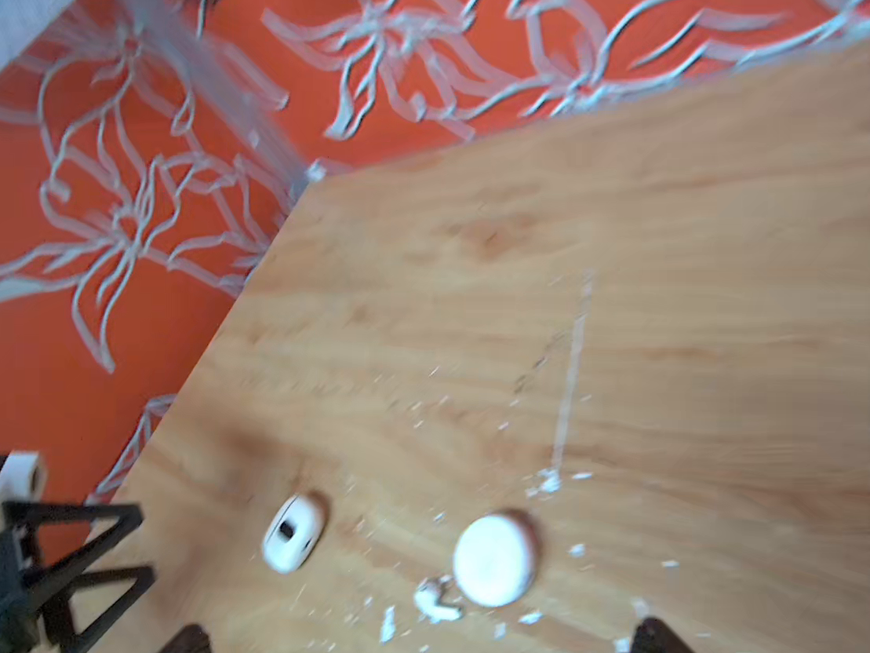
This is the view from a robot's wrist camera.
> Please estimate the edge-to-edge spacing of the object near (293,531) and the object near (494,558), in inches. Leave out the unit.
5.7
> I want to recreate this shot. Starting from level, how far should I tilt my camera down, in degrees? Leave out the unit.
38
